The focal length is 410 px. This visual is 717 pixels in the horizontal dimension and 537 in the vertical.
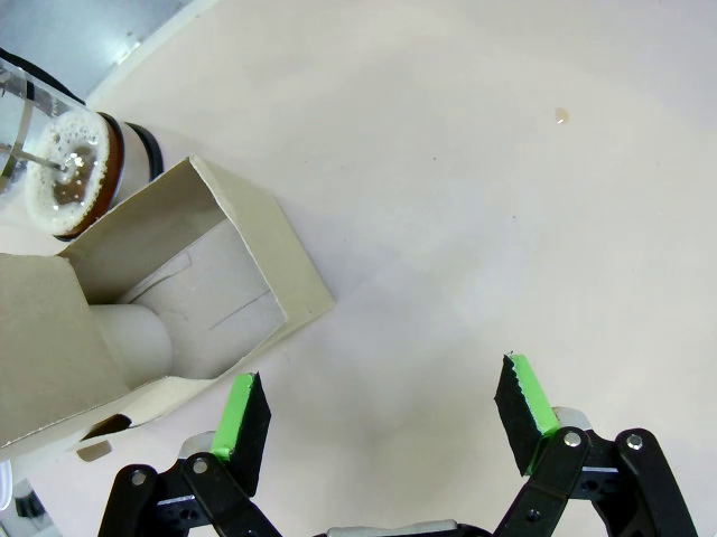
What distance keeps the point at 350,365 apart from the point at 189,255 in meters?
0.130

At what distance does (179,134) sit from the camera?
267mm

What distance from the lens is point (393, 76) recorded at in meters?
0.245

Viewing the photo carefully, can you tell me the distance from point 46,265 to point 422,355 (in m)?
0.208

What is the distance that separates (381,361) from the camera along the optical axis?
23.7cm

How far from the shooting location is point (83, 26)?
1.255 m

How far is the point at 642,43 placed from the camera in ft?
0.713

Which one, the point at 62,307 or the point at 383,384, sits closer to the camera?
the point at 62,307

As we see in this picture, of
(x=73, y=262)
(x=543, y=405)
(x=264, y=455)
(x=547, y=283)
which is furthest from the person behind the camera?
(x=264, y=455)

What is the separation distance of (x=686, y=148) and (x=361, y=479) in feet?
1.048

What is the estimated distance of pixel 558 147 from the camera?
0.227 meters

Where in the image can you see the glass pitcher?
(70, 180)

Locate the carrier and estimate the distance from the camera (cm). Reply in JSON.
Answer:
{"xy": [189, 280], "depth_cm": 25.9}

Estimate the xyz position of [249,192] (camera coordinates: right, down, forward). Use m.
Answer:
(-0.056, -0.042, 0.202)

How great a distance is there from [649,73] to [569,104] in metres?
0.083

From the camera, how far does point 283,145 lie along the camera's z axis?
253 mm

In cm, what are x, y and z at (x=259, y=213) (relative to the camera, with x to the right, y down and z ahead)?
(-5.0, -3.1, 19.9)

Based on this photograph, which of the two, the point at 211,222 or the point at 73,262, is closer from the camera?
the point at 73,262

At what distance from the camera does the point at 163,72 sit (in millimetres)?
274
